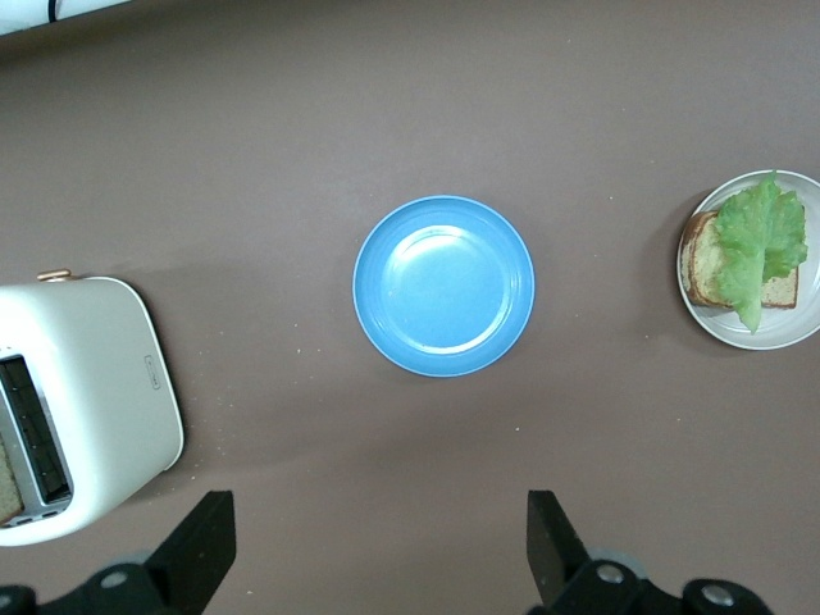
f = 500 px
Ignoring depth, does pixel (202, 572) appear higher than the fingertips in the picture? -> no
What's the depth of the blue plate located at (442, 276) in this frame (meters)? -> 0.555m
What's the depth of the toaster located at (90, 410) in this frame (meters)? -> 0.423m
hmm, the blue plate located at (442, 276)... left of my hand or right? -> right
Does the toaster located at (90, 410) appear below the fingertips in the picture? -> no
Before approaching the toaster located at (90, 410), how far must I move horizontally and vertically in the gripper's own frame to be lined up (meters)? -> left by 0.268m and down by 0.044m
